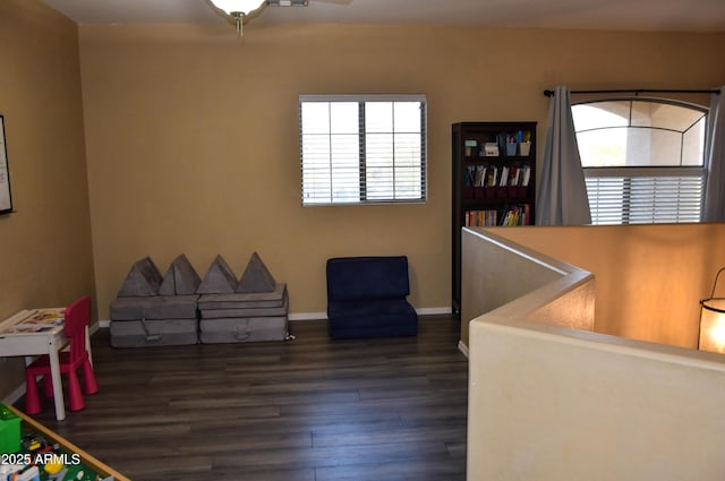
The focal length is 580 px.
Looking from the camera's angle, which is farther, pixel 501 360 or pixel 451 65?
pixel 451 65

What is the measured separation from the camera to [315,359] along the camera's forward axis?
4.48m

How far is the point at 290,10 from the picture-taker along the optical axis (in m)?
4.80

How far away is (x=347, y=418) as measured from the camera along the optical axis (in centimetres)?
347

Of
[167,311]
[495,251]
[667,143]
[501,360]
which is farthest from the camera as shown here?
[667,143]

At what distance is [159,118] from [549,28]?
3.71 m

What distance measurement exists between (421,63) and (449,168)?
39.3 inches

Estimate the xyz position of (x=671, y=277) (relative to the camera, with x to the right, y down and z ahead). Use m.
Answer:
(2.62, 0.32, 4.95)

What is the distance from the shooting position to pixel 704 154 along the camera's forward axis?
5.86 m

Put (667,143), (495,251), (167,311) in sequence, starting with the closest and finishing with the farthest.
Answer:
1. (495,251)
2. (167,311)
3. (667,143)

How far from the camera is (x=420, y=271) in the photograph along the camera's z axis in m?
5.67

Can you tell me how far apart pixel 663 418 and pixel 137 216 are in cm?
483

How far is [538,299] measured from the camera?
7.18 ft

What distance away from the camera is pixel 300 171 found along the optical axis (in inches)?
211

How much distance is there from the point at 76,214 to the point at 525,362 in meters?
4.37

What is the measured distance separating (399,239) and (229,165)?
1731mm

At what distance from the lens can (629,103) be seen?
18.8 feet

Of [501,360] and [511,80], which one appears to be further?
[511,80]

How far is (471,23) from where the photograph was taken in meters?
5.27

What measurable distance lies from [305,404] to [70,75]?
3.43 metres

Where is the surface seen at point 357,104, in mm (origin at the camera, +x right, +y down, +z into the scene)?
(-46, -1219, 5230)

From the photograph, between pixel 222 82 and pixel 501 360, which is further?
pixel 222 82

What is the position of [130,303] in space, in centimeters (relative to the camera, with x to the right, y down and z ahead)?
(-192, 53, 484)
